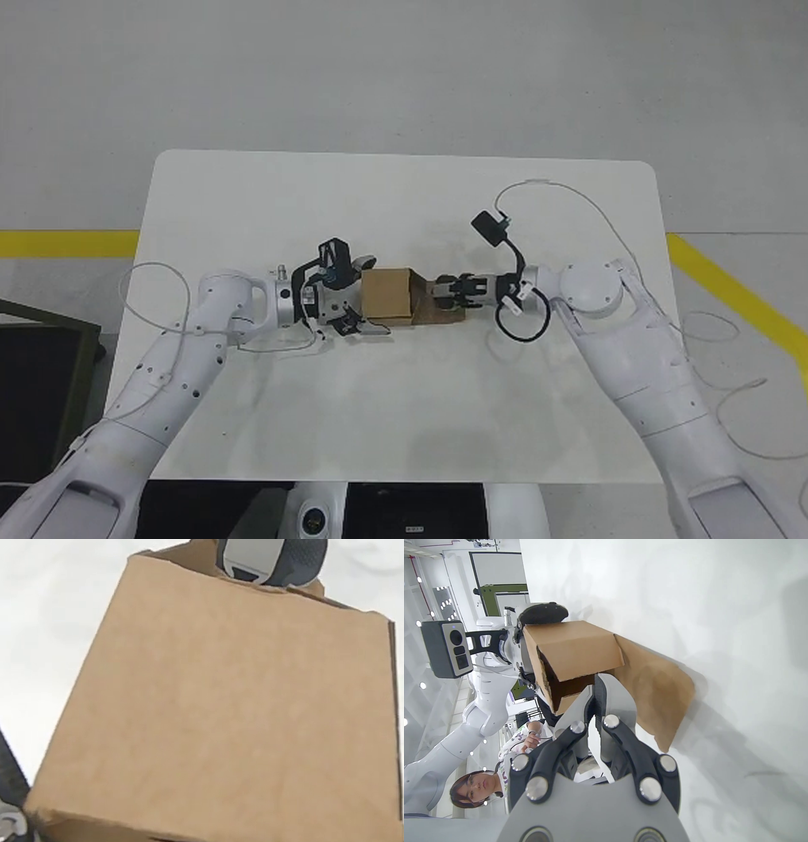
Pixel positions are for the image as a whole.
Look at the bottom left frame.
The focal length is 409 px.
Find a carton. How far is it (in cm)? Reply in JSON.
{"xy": [231, 743], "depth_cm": 9.4}
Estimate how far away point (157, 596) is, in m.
0.111
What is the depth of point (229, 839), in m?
0.084
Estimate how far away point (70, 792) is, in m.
0.084
